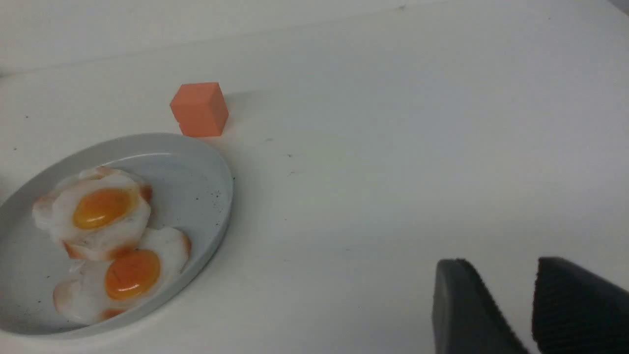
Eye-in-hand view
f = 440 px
(1) Tell me whether the spot at pixel x=552, y=152 is closer to the camera than the spot at pixel x=86, y=102.
1. No 2. Yes
Solution: 2
(2) depth from camera for the spot at pixel x=466, y=142
1. 35.4cm 2. 20.7cm
Solution: 1
(3) I want the depth gap: how far behind the spot at pixel x=502, y=294 is the spot at pixel x=566, y=94?
1. 12.3cm 2. 25.8cm 3. 5.8cm 4. 54.4cm
Solution: 1
(4) In three-dimensional space, how far apart are the spot at pixel x=502, y=294 and the spot at pixel x=143, y=123?
1. 35.2cm 2. 17.5cm
Solution: 1
(5) What's the depth to the spot at pixel x=143, y=123?
1. 22.3cm 2. 11.5cm 3. 43.5cm
Solution: 3
(6) Find the real distance, not the image one, between the spot at pixel x=566, y=94 and the spot at pixel x=552, y=152.
1. 7.9cm 2. 13.6cm
Solution: 1
